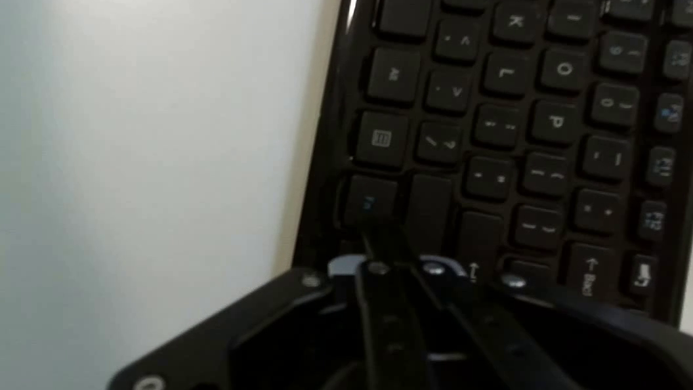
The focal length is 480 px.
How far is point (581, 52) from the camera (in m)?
0.17
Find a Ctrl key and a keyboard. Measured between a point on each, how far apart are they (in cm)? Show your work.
Ctrl key: pixel (372, 192), depth ~ 17.4 cm
Keyboard: pixel (509, 132), depth ~ 17.1 cm
Difference in the image plane ~ 5.2 cm
Depth difference = 17.4 - 17.1 = 0.3 cm
Distance = sqrt(difference in the image plane**2 + depth difference**2) = sqrt(5.2**2 + 0.3**2) = 5.2 cm
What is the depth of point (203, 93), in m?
0.19
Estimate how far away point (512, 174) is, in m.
0.17
